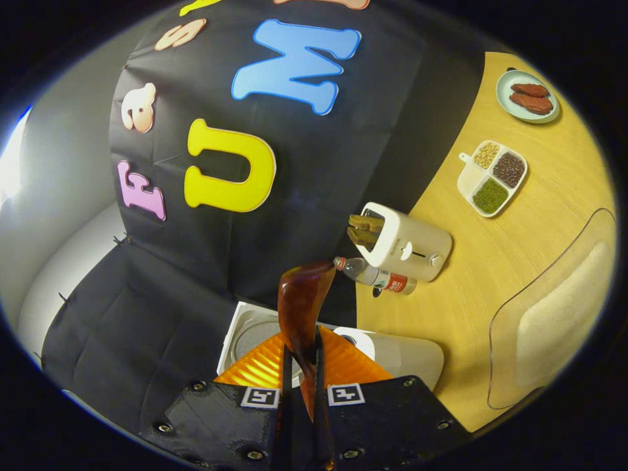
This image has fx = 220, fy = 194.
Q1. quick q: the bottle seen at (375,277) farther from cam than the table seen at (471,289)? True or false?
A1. true

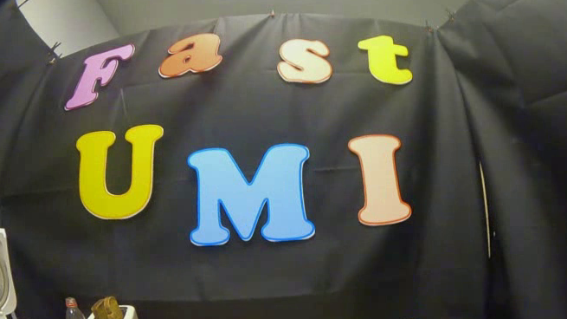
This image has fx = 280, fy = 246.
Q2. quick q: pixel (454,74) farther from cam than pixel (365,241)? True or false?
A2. true

